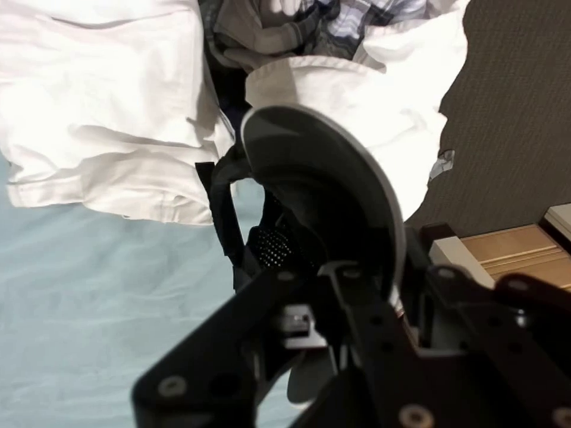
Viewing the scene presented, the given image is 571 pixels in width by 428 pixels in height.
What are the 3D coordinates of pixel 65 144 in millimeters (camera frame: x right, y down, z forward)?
(-246, -78, 504)

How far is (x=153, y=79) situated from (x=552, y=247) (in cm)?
236.0

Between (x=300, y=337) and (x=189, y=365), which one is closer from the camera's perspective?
(x=189, y=365)

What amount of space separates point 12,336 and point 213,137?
48.4 cm

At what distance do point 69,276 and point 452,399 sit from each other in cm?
68.4

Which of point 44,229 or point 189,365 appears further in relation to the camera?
point 44,229

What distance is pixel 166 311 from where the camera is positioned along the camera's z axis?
77.7cm

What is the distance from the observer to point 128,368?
846 millimetres

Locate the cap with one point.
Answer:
(320, 160)

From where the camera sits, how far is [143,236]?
659 millimetres

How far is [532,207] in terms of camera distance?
7.298ft

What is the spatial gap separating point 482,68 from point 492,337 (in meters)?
1.730

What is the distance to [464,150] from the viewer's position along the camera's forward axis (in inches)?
71.50

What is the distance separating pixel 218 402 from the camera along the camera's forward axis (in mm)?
87

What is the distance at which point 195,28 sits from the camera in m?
0.412

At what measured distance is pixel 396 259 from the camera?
5.85 inches

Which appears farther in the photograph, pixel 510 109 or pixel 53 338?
pixel 510 109

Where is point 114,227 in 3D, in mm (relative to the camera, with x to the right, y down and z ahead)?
(-241, 19, 634)
